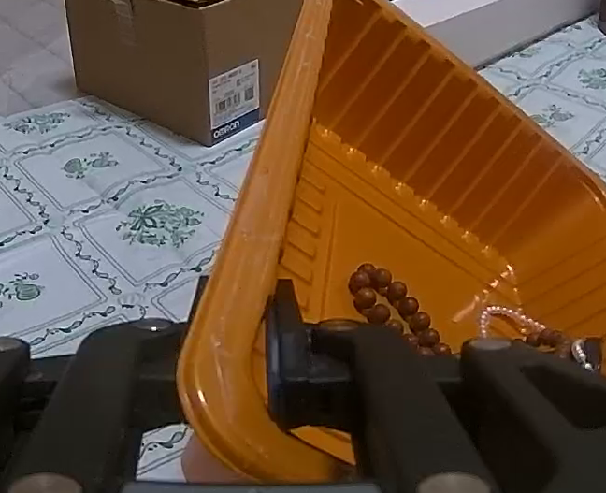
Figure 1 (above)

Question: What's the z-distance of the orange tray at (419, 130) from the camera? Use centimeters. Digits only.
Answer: 33.9

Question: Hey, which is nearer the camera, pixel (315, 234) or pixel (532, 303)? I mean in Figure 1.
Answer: pixel (315, 234)

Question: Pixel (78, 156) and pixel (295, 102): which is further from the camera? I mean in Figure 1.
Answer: pixel (78, 156)

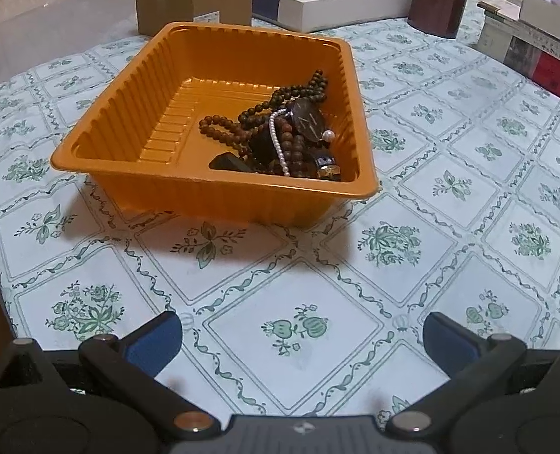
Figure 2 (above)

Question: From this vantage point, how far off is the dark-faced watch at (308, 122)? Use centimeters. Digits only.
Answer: 28.4

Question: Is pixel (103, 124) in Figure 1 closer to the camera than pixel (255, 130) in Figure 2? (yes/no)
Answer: no

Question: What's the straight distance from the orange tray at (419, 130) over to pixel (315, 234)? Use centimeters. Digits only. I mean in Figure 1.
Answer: 10.1

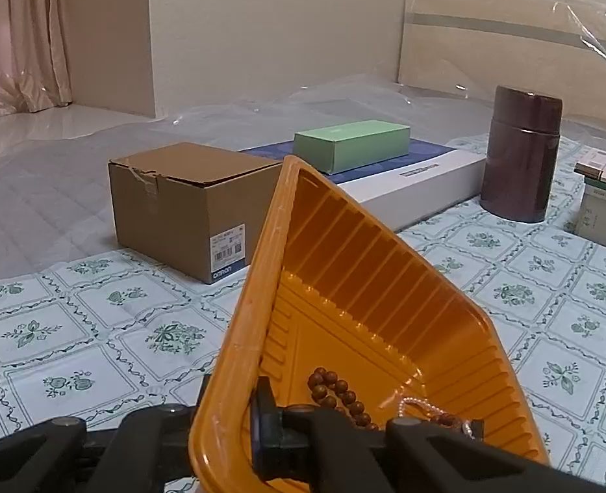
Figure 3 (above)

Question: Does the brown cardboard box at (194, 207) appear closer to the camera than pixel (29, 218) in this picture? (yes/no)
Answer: yes

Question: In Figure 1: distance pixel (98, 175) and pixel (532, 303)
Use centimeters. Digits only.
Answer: 27.6

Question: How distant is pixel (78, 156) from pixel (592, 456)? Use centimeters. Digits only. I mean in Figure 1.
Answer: 43.3

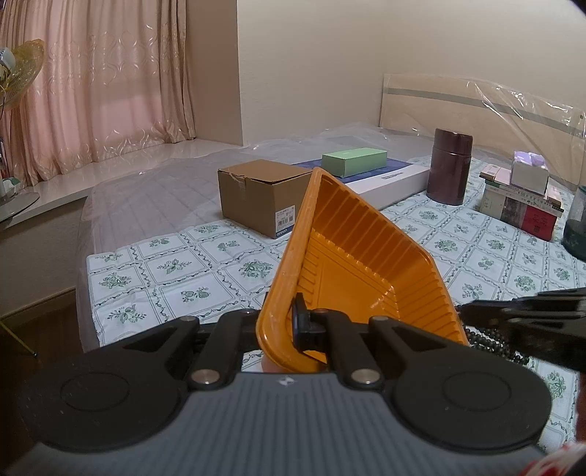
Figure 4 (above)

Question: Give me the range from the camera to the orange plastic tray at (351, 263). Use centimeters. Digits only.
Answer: 33.1

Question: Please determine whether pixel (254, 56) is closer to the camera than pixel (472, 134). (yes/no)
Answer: yes

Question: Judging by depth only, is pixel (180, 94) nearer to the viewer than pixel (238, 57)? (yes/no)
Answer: no

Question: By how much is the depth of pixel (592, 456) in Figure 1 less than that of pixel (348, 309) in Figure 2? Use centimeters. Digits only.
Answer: 15.6

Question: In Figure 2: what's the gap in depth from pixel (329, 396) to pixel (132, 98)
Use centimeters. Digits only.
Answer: 10.6

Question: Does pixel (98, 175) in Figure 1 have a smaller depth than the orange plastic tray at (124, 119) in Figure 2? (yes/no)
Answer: no

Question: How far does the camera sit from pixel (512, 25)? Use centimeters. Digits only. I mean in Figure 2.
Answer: 50.0

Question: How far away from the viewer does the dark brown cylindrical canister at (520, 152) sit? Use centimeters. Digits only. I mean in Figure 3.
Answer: 64.6

